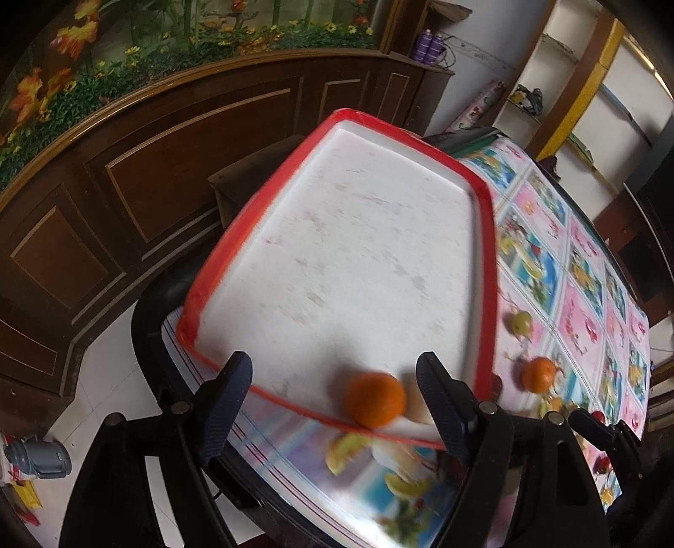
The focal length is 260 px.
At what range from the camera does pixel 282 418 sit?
136mm

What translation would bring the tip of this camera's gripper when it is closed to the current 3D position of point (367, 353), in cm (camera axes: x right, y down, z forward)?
(2.2, 1.0, 3.5)

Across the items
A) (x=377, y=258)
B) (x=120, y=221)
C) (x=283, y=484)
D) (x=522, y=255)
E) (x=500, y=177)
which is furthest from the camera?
(x=120, y=221)

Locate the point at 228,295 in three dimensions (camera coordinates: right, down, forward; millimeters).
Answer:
(-69, 7, 160)

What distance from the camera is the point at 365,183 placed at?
0.235 metres

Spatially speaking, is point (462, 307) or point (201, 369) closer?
point (201, 369)

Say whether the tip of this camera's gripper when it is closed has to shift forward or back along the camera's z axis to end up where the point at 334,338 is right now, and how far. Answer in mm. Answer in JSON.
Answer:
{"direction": "forward", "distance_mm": 34}

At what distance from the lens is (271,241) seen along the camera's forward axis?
0.185 meters

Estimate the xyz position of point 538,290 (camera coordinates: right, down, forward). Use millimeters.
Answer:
(248, 6, 244)

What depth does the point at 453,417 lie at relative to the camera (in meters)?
0.067

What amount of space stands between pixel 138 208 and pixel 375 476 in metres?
0.880

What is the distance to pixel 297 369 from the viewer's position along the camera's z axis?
5.94 inches

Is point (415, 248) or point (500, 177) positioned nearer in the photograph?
point (415, 248)

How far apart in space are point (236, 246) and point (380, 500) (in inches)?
7.44

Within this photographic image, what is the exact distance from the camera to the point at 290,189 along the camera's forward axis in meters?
0.209

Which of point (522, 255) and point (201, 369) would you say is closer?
point (201, 369)

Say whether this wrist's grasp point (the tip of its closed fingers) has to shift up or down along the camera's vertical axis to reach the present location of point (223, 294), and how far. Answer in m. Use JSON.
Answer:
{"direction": "up", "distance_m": 0.028}

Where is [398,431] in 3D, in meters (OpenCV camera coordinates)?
(0.041, 0.094, 0.144)

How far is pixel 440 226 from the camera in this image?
0.778 ft

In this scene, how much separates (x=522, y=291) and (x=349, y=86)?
44.23 inches

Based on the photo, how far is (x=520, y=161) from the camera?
16.08 inches

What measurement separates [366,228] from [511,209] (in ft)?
0.845

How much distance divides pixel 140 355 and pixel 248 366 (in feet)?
0.390

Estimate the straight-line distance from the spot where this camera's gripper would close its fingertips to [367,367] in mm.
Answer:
42

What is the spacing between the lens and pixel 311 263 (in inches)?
7.26

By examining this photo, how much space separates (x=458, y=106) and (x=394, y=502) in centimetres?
184.0

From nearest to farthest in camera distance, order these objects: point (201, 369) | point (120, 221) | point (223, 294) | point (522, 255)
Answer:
point (201, 369), point (223, 294), point (522, 255), point (120, 221)
